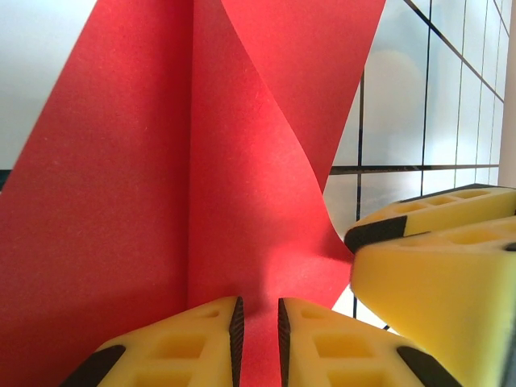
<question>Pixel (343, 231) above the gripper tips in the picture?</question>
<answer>Yes</answer>
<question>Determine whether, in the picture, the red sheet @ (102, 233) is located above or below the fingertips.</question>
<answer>Above</answer>
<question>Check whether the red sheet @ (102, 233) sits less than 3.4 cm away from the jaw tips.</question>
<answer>No</answer>
